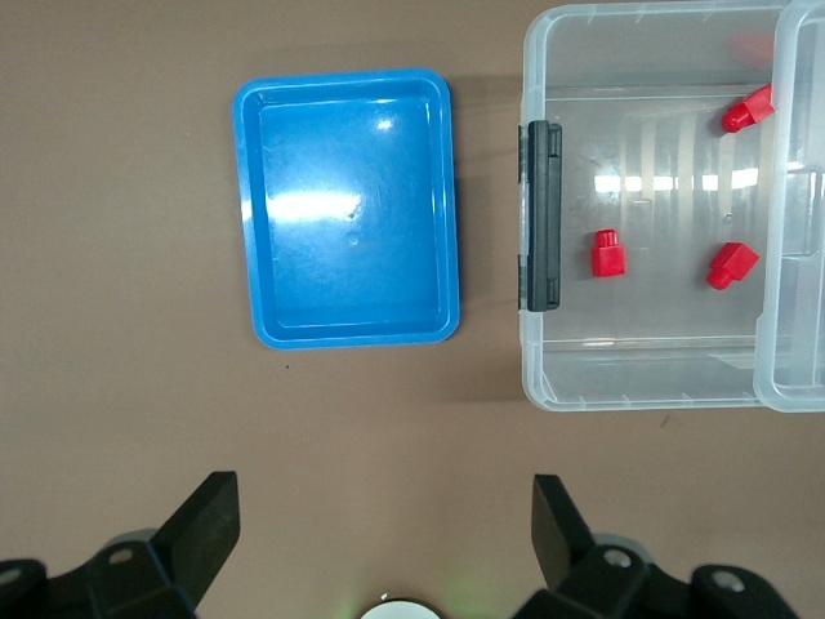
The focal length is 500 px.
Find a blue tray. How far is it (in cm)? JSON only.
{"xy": [344, 155], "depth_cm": 63.2}
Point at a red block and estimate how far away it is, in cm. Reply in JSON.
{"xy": [735, 261], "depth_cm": 61.2}
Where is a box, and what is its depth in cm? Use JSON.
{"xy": [632, 84], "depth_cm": 60.9}
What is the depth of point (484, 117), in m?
0.623
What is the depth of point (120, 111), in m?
0.627
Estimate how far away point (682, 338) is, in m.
0.661
